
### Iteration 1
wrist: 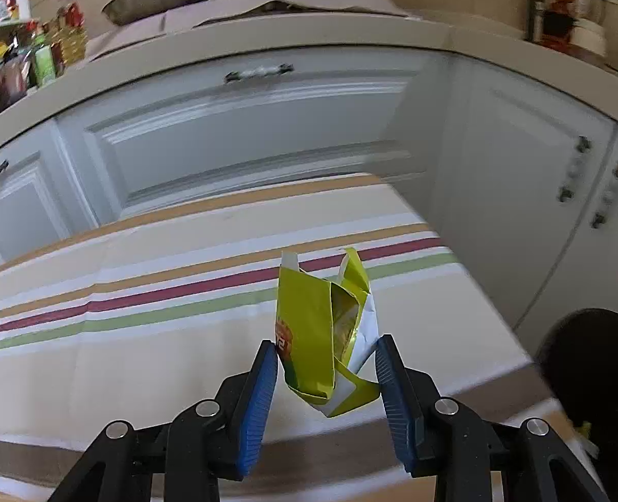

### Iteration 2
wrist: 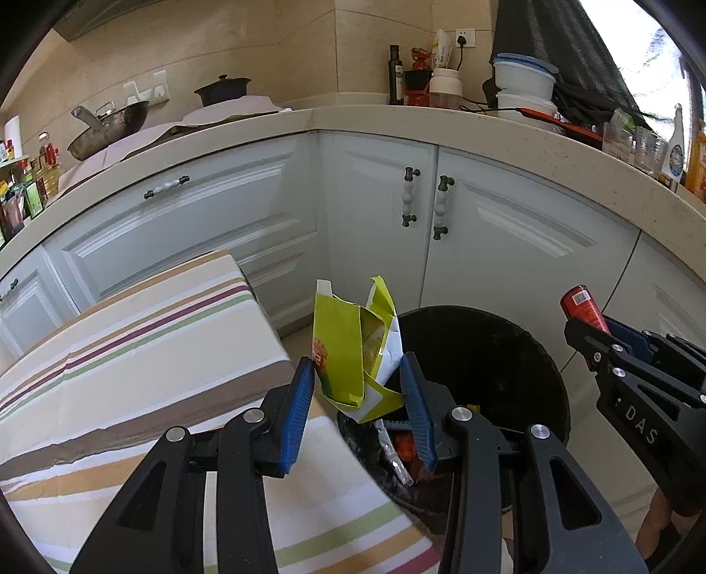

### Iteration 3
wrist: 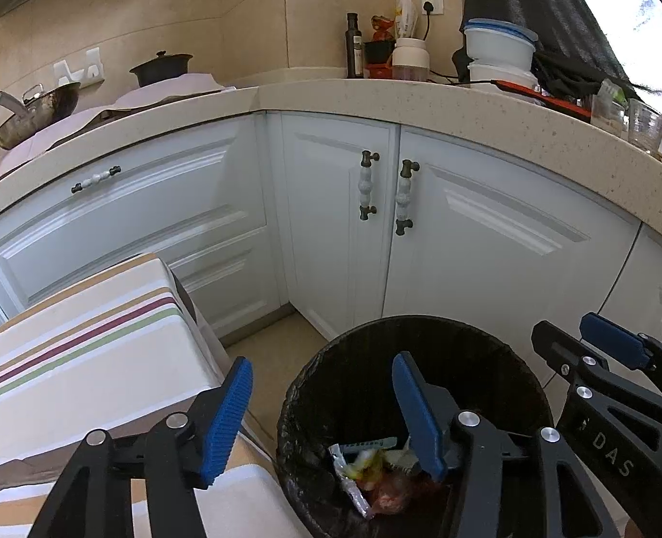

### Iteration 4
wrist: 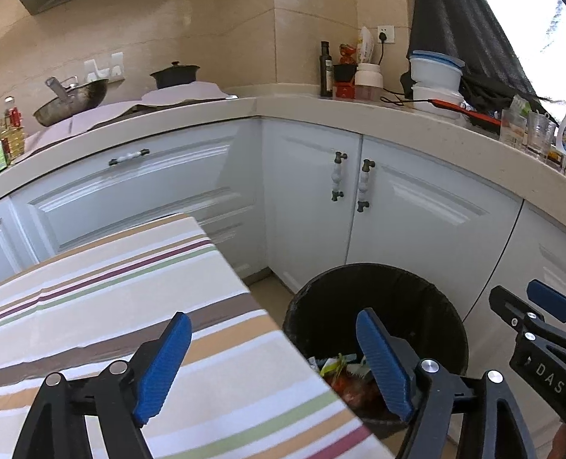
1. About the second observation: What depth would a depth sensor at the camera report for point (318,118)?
22.4in
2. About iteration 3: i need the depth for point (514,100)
8.4in
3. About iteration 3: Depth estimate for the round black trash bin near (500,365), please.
11.2in
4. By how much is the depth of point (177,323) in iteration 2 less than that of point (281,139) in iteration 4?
18.2in
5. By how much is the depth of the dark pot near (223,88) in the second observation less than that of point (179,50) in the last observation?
13.1in
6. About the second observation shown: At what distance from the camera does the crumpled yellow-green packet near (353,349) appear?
4.0in
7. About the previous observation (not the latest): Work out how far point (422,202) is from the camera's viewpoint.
16.0in
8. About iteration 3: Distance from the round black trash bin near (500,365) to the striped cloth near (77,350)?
17.6in
